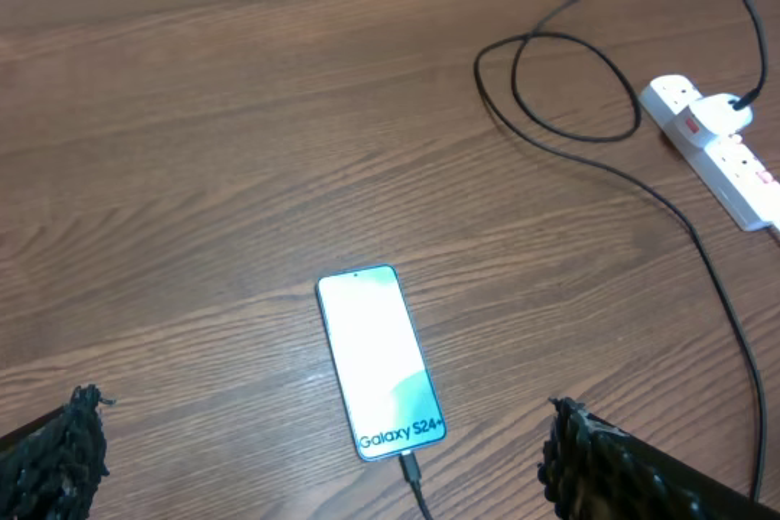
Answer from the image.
Input: How far should you strafe to line up with the phone at (384, 380)?
Output: 5cm to the right
Input: How much approach distance remains between the fingertips and the phone at (384, 380)?
Output: 24cm
